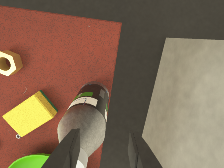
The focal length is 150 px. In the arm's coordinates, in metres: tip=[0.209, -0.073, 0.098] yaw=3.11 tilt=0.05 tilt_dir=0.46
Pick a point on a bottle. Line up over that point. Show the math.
Bottle: at (87, 119)
Where the gripper would land: (111, 73)
Error right in the picture: about -0.022 m
Error up in the picture: about -0.023 m
Picture right, in the arm's axes = (cos(yaw), sin(yaw)) = (cos(3.11), sin(3.11)) = (-1.000, 0.032)
Picture up, in the arm's axes = (-sin(yaw), cos(yaw)) = (-0.032, -1.000)
Move = error right * picture right + error up * picture up = -0.022 * (-1.000, 0.032) + (-0.023) * (-0.032, -1.000) = (0.023, 0.022) m
New position = tip + move = (0.209, -0.073) + (0.023, 0.022) = (0.232, -0.051) m
Length of the move = sqrt(0.023^2 + 0.022^2) = 0.032 m
Lined up already (within 0.02 m)? 0.032 >= 0.02, so no
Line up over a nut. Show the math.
Nut: at (2, 64)
Where the gripper would land: (111, 73)
Error right in the picture: about -0.198 m
Error up in the picture: about 0.008 m
Picture right, in the arm's axes = (cos(yaw), sin(yaw)) = (cos(3.11), sin(3.11)) = (-1.000, 0.032)
Picture up, in the arm's axes = (-sin(yaw), cos(yaw)) = (-0.032, -1.000)
Move = error right * picture right + error up * picture up = -0.198 * (-1.000, 0.032) + 0.008 * (-0.032, -1.000) = (0.198, -0.014) m
New position = tip + move = (0.209, -0.073) + (0.198, -0.014) = (0.407, -0.087) m
Length of the move = sqrt(0.198^2 + (-0.014)^2) = 0.198 m
Lined up already (within 0.02 m)? 0.198 >= 0.02, so no
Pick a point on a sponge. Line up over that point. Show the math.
Sponge: at (30, 113)
Where the gripper would land: (111, 73)
Error right in the picture: about -0.146 m
Error up in the picture: about -0.079 m
Picture right, in the arm's axes = (cos(yaw), sin(yaw)) = (cos(3.11), sin(3.11)) = (-1.000, 0.032)
Picture up, in the arm's axes = (-sin(yaw), cos(yaw)) = (-0.032, -1.000)
Move = error right * picture right + error up * picture up = -0.146 * (-1.000, 0.032) + (-0.079) * (-0.032, -1.000) = (0.149, 0.074) m
New position = tip + move = (0.209, -0.073) + (0.149, 0.074) = (0.358, 0.001) m
Length of the move = sqrt(0.149^2 + 0.074^2) = 0.166 m
Lined up already (within 0.02 m)? 0.166 >= 0.02, so no
